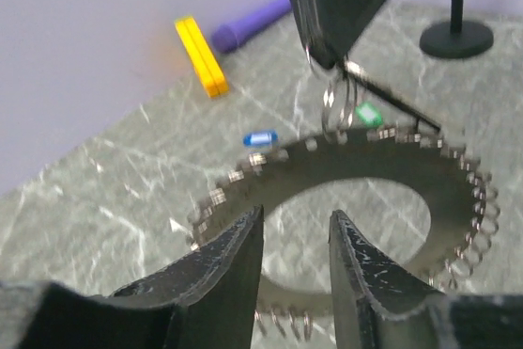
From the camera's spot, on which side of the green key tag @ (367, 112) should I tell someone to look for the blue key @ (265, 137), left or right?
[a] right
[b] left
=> b
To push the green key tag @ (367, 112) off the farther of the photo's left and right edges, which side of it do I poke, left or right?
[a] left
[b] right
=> b
